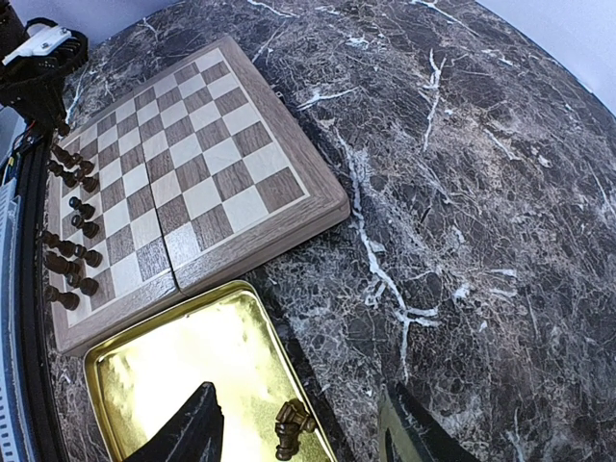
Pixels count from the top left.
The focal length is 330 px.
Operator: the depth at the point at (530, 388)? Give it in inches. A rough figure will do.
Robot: Close to 7 inches.
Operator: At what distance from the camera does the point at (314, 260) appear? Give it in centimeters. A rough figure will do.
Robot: Around 25 centimeters.
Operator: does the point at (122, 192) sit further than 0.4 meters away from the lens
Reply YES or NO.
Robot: NO.
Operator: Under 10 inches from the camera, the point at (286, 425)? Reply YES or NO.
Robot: YES.
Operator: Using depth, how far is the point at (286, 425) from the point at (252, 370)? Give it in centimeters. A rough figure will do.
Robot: 5 centimeters
